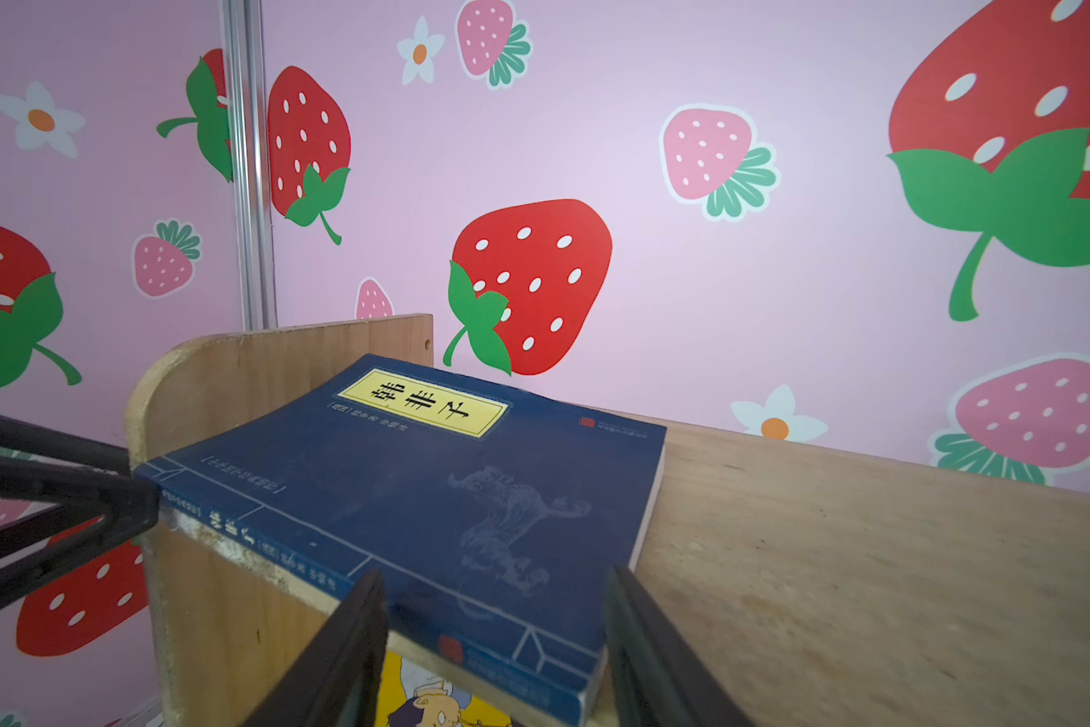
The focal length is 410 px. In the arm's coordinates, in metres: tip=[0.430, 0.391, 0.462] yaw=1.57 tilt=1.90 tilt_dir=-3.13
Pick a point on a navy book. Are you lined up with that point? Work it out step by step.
Navy book: pixel (484, 488)
Going straight down, the gripper lands at: (488, 647)
Error right in the picture ≈ -0.002 m
Error up in the picture ≈ 0.061 m
Picture right, in the arm's axes = (cos(yaw), sin(yaw)) = (cos(1.57), sin(1.57)) = (0.001, 1.000)
Picture up, in the arm's axes = (-sin(yaw), cos(yaw)) = (-1.000, 0.001)
Move = error right * picture right + error up * picture up = -0.002 * (0.001, 1.000) + 0.061 * (-1.000, 0.001) = (-0.061, -0.002) m
New position = tip + move = (0.430, 0.391) + (-0.061, -0.002) = (0.369, 0.389) m
Length of the move = sqrt((-0.061)^2 + (-0.002)^2) = 0.061 m
Lined up (within 0.02 m)? 0.061 >= 0.02, so no
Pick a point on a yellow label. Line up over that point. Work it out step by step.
Yellow label: pixel (451, 409)
Going straight down, the gripper lands at: (488, 647)
Error right in the picture ≈ -0.021 m
Error up in the picture ≈ 0.123 m
Picture right, in the arm's axes = (cos(yaw), sin(yaw)) = (cos(1.57), sin(1.57)) = (0.001, 1.000)
Picture up, in the arm's axes = (-sin(yaw), cos(yaw)) = (-1.000, 0.001)
Move = error right * picture right + error up * picture up = -0.021 * (0.001, 1.000) + 0.123 * (-1.000, 0.001) = (-0.123, -0.021) m
New position = tip + move = (0.430, 0.391) + (-0.123, -0.021) = (0.307, 0.370) m
Length of the move = sqrt((-0.123)^2 + (-0.021)^2) = 0.125 m
Lined up to begin with (within 0.02 m)? 0.125 >= 0.02, so no
